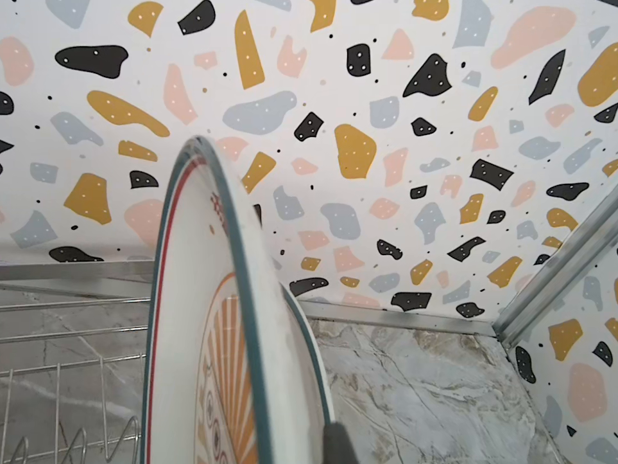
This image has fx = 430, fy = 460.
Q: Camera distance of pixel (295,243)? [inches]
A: Roughly 19.0 inches.
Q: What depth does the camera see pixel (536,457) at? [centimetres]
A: About 48.1 centimetres.
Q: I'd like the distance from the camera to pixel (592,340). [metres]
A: Close to 0.544 metres.
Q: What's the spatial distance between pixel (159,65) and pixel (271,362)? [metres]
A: Close to 0.320 metres.
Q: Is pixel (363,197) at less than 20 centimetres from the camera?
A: no
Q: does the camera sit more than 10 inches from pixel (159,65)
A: yes
